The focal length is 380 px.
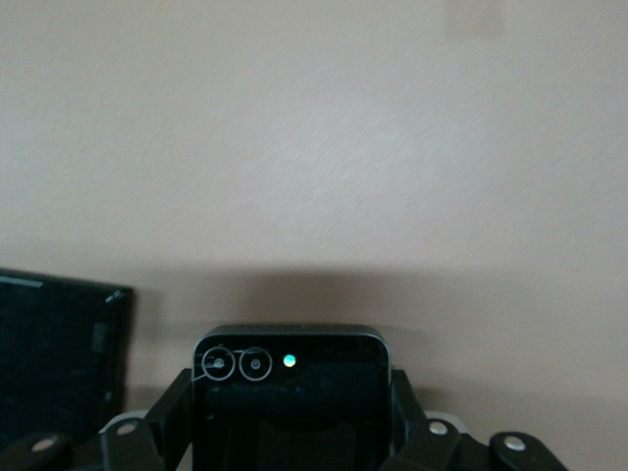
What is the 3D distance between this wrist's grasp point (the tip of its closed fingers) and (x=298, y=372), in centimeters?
3.6

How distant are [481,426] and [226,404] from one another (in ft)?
0.33

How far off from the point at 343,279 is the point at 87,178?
0.11m

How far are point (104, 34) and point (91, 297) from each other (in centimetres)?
10.8

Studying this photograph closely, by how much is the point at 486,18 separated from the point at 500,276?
4.06 inches

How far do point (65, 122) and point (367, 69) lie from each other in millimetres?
127

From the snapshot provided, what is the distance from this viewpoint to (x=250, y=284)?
0.15m

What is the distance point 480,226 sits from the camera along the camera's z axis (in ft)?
0.50

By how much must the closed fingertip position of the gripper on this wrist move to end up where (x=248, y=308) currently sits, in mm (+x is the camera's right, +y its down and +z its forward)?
(-18, -34, -9)

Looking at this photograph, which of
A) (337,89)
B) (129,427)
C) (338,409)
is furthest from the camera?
(337,89)

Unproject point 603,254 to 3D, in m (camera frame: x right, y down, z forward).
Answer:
(0.114, 0.006, 0.149)

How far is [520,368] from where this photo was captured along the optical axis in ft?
0.50

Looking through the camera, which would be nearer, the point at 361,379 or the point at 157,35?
the point at 361,379

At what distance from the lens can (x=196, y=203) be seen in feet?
0.51

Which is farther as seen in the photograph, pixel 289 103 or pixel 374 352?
pixel 289 103

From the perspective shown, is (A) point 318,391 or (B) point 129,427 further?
(A) point 318,391

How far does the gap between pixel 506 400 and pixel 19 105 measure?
235 mm

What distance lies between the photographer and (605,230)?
0.15 metres

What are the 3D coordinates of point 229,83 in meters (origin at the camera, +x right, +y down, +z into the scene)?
(-0.036, -0.064, 0.155)

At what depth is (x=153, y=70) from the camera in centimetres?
15.6

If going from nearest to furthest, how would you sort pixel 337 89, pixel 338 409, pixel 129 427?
pixel 129 427 < pixel 338 409 < pixel 337 89

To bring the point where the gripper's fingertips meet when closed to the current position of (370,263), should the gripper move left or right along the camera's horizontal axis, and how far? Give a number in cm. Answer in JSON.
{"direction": "right", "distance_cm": 3.2}

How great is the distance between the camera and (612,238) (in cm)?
14.9

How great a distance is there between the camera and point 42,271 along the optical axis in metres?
0.16

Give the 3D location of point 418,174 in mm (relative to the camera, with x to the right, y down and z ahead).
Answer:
(41, -26, 152)

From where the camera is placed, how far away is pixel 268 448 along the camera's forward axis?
131 millimetres
